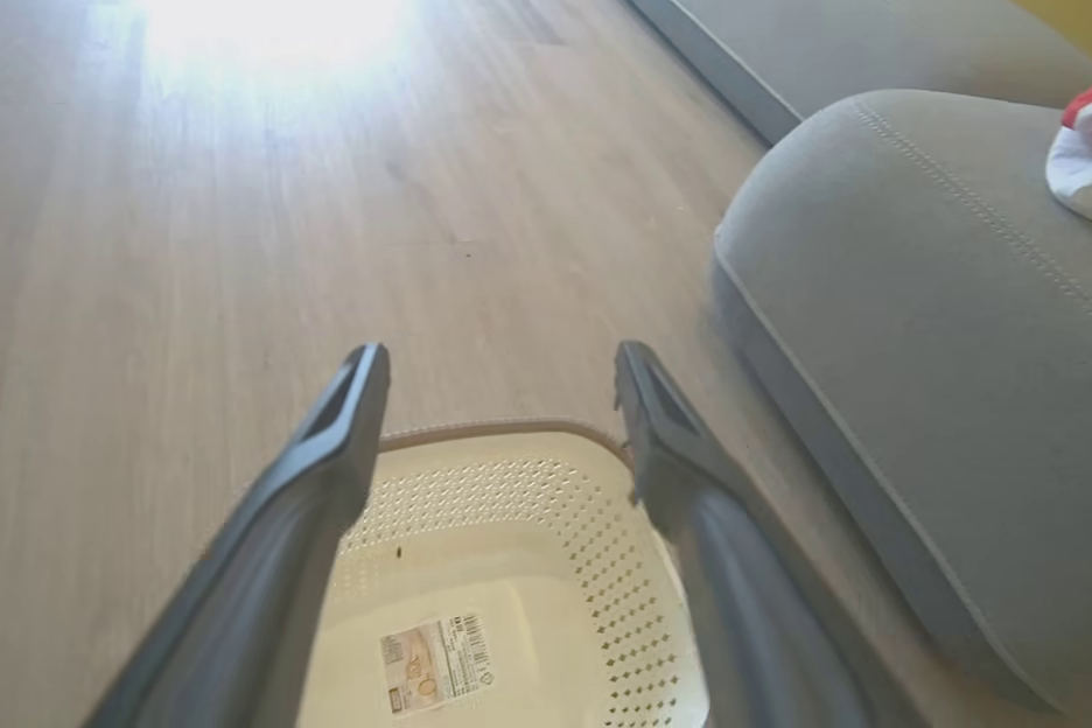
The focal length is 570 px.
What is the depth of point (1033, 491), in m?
0.423
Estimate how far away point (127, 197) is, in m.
0.682
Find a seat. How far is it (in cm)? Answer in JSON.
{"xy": [942, 355], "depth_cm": 47.8}
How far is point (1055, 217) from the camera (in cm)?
44.7
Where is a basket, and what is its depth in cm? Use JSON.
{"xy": [499, 506], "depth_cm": 49.3}
